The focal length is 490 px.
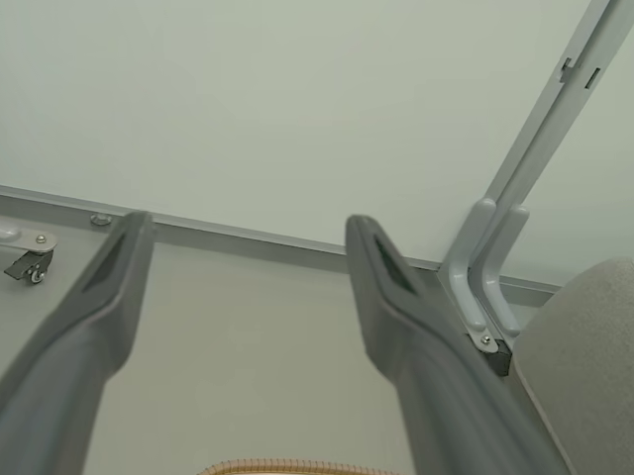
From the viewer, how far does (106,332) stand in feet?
0.253

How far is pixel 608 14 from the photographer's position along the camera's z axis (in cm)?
75.4

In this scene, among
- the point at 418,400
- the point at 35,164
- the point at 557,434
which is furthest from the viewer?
the point at 35,164

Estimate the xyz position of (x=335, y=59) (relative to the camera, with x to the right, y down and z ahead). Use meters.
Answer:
(0.028, -0.265, 0.718)

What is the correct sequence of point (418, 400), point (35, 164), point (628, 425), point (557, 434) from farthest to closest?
point (35, 164) → point (557, 434) → point (628, 425) → point (418, 400)

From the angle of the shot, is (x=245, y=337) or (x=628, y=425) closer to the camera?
(x=628, y=425)

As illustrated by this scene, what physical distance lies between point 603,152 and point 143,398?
83.7 centimetres

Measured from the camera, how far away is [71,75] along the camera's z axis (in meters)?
0.662

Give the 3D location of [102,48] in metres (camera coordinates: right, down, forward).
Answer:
(-0.308, -0.275, 0.647)

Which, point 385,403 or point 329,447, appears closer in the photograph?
point 329,447

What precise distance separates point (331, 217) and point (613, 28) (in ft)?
1.676

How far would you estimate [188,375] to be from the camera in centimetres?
68.9

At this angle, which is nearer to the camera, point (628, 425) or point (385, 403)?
point (628, 425)

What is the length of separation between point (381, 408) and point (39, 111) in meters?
0.694

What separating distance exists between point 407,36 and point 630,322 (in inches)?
18.13

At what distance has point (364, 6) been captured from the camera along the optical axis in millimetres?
680

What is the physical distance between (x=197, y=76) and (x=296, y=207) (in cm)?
28.9

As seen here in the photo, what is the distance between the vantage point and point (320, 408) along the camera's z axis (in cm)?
72.4

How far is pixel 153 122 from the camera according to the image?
0.728 metres

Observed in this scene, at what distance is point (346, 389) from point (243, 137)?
1.389ft

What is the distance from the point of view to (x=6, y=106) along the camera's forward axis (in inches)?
26.41

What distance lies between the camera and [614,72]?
2.629 ft

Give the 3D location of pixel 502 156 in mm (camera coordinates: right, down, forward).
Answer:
(309, -138, 866)
